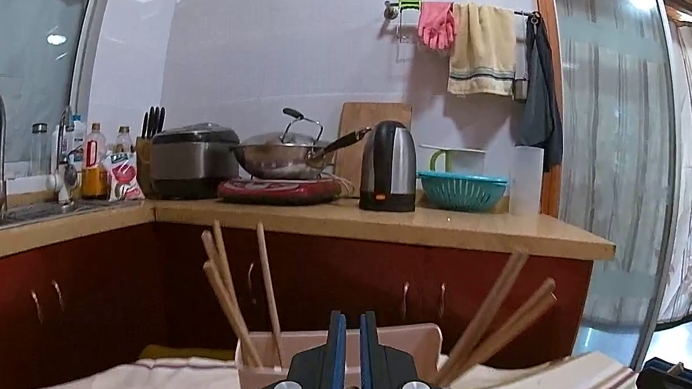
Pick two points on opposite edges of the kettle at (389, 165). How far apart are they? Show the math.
Physical size: about 13.8 cm
Opposite edges: (362, 164), (415, 167)
Size in pixels = sqrt((415 - 362)^2 + (167 - 164)^2) = 53 px
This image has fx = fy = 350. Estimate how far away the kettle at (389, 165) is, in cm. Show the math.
Distance from the camera = focal length * physical size / size in pixels = 350 * 13.8 / 53 = 91.1 cm
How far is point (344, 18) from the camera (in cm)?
119.5
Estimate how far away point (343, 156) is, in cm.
122.0
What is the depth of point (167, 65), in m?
1.425
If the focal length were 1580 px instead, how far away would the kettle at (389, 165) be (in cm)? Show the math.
Distance from the camera = focal length * physical size / size in pixels = 1580 * 13.8 / 53 = 411.4 cm
